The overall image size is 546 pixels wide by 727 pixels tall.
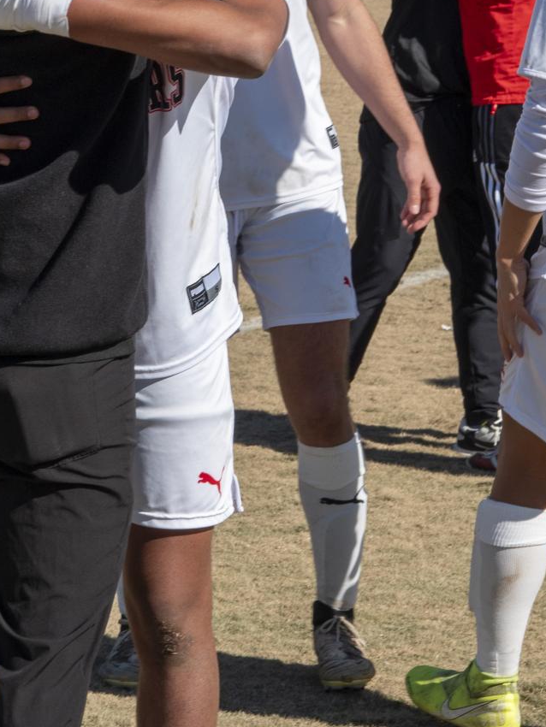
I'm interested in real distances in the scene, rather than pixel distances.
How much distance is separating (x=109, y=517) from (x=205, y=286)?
46cm

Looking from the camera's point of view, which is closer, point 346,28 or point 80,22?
point 80,22

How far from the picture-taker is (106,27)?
278cm

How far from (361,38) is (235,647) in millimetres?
1503

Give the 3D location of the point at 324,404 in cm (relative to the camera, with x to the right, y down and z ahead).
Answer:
(12, 9, 469)

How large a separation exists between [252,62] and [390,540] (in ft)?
10.1

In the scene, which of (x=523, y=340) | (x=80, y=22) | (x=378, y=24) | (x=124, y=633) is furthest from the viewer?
(x=378, y=24)

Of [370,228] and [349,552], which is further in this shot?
[370,228]

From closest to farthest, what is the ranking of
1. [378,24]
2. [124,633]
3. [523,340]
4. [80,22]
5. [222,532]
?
[80,22] → [523,340] → [124,633] → [222,532] → [378,24]

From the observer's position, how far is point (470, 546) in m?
5.87

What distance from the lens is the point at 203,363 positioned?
334 centimetres

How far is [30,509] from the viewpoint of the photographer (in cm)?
302

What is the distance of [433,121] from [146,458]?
3456 mm

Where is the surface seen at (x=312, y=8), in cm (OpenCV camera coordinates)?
(9, -81, 463)

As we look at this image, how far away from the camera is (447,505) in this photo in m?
6.22

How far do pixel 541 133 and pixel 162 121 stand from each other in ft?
3.21

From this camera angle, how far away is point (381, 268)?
21.5 ft

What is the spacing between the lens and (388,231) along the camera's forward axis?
6522mm

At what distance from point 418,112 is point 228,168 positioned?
220 centimetres

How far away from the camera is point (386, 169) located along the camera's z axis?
6552mm

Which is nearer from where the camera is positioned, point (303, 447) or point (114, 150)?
point (114, 150)

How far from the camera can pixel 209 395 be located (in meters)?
3.37

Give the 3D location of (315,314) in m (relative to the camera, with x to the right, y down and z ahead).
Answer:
(0.09, -0.11, 4.51)
